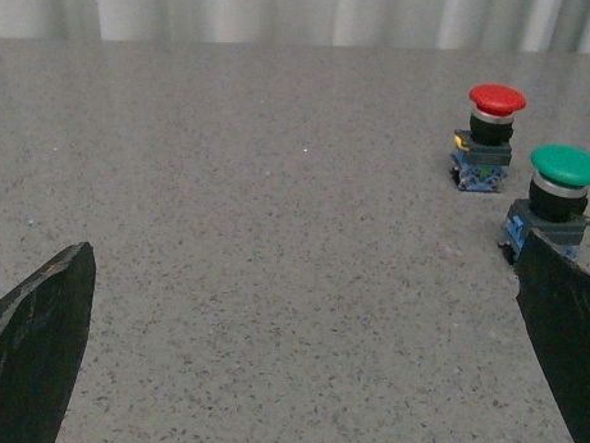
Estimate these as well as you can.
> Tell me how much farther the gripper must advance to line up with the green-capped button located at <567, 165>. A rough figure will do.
About 16 centimeters along the axis.
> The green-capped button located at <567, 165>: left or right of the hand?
Pretty sure it's right.
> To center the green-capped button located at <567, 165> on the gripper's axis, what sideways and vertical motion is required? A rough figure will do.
The gripper should go 17 centimeters to the right and 8 centimeters down.
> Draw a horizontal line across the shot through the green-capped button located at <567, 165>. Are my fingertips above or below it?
In the shot, the fingertips are below the green-capped button located at <567, 165>.
